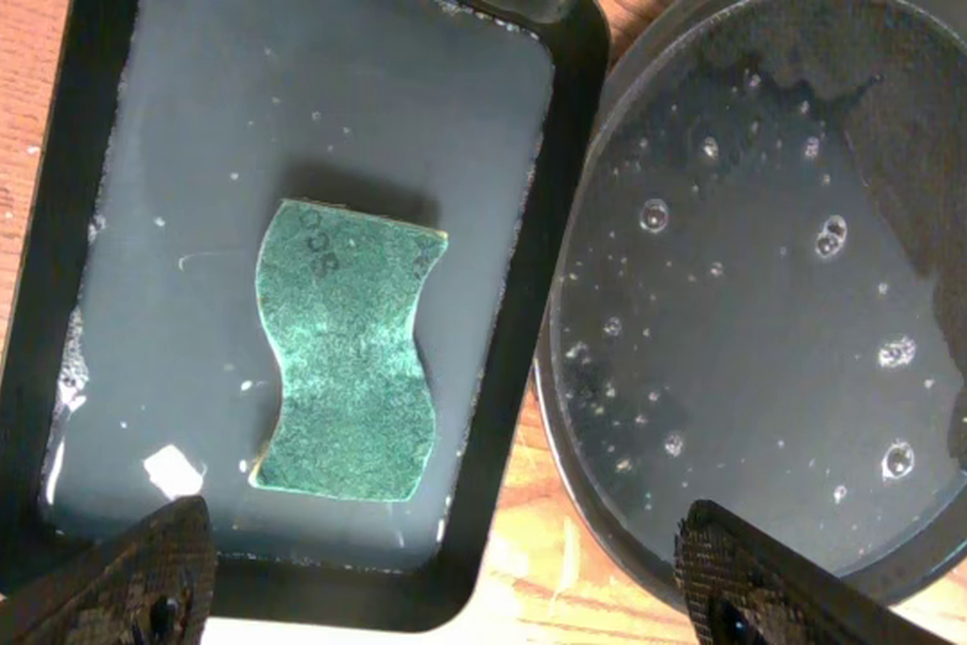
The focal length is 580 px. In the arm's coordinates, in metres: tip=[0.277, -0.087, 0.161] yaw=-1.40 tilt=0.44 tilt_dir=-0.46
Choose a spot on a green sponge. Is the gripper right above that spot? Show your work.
Green sponge: at (344, 350)
Going straight down, the gripper lands at: (350, 370)
Offset right in the image ~ -0.002 m
Offset up in the image ~ 0.008 m
Image right, in the arm's axes = (cos(yaw), sin(yaw)) = (cos(-1.40), sin(-1.40)) = (0.170, -0.985)
Image up, in the arm's axes = (-sin(yaw), cos(yaw)) = (0.985, 0.170)
Move = offset right * image right + offset up * image up = -0.002 * (0.170, -0.985) + 0.008 * (0.985, 0.170) = (0.008, 0.003) m
Goal = tip + move = (0.277, -0.087) + (0.008, 0.003) = (0.285, -0.084) m
Length of the move = sqrt(0.008**2 + 0.003**2) = 0.009 m
Lined up (within 0.02 m)? 0.009 < 0.02, so yes
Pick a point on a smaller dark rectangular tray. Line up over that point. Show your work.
Smaller dark rectangular tray: at (138, 162)
Going straight down, the gripper lands at: (350, 370)
Offset right in the image ~ -0.079 m
Offset up in the image ~ 0.082 m
Image right, in the arm's axes = (cos(yaw), sin(yaw)) = (cos(-1.40), sin(-1.40)) = (0.170, -0.985)
Image up, in the arm's axes = (-sin(yaw), cos(yaw)) = (0.985, 0.170)
Move = offset right * image right + offset up * image up = -0.079 * (0.170, -0.985) + 0.082 * (0.985, 0.170) = (0.067, 0.092) m
Goal = tip + move = (0.277, -0.087) + (0.067, 0.092) = (0.344, 0.005) m
Length of the move = sqrt(0.067**2 + 0.092**2) = 0.114 m
Lined up already (within 0.02 m)? 0.114 >= 0.02, so no
